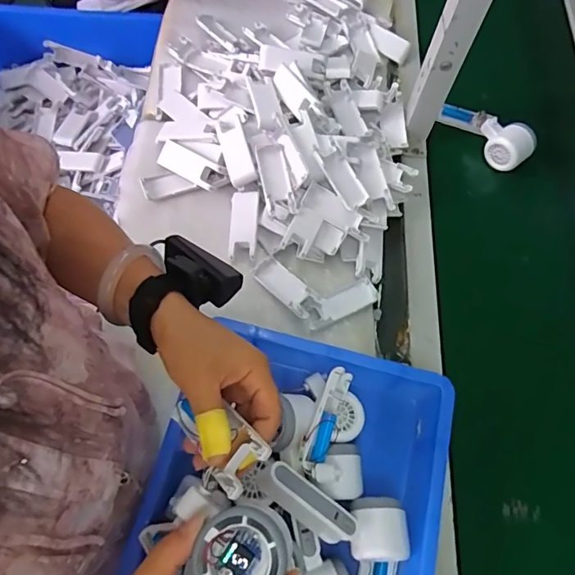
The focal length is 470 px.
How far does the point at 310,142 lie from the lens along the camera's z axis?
634 mm

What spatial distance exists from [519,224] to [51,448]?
69.0cm

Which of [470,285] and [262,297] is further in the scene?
[470,285]

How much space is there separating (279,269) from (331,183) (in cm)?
13.6

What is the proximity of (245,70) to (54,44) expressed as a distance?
0.51 metres

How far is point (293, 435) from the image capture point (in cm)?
47.4

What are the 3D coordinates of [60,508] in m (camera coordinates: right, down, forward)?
(-0.146, 0.142, 0.302)

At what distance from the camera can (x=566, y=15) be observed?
843 millimetres

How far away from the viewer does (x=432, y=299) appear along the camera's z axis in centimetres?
65.3

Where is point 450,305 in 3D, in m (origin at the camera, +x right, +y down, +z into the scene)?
(0.276, 0.031, 0.798)

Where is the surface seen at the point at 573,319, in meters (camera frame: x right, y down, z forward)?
(0.434, 0.049, 0.712)

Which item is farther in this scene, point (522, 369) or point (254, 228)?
point (522, 369)

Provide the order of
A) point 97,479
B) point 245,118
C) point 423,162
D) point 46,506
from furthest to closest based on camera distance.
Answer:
point 423,162
point 245,118
point 97,479
point 46,506

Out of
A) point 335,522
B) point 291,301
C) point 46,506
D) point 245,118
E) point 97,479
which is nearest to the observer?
point 46,506

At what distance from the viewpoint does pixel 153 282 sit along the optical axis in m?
0.37

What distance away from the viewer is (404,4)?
0.88 m

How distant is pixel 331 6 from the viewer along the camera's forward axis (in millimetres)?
827

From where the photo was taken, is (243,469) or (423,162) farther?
(423,162)

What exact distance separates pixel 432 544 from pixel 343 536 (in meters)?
0.09

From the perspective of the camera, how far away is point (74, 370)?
1.057 feet

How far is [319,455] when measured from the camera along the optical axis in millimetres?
474

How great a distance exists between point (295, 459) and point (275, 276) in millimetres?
243

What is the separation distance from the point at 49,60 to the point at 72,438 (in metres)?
0.92
